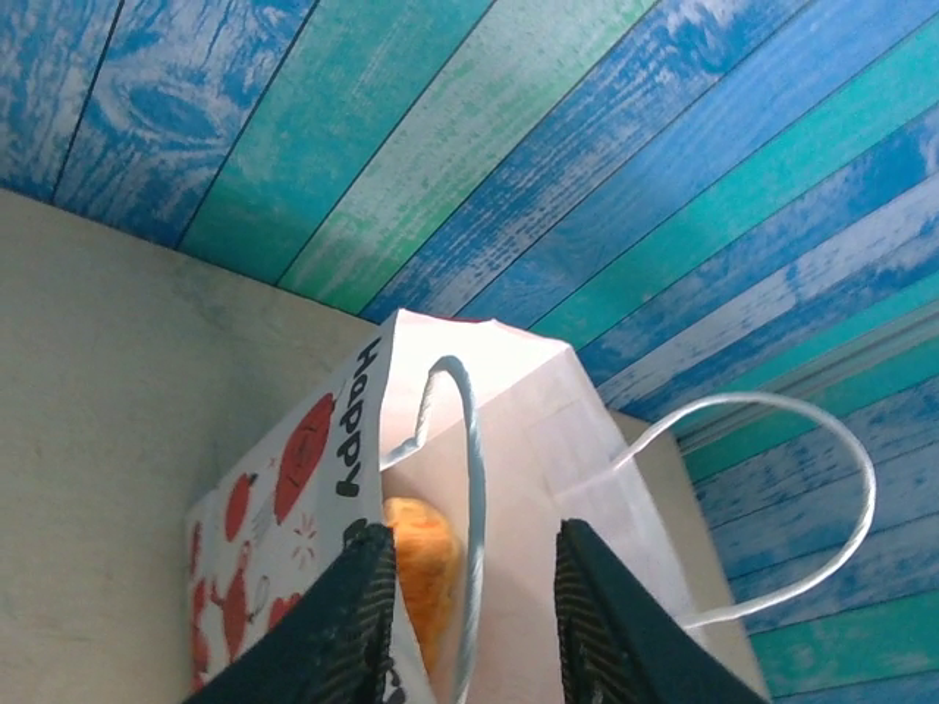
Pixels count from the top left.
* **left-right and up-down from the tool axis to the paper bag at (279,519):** Left 84 millimeters, down 103 millimeters.
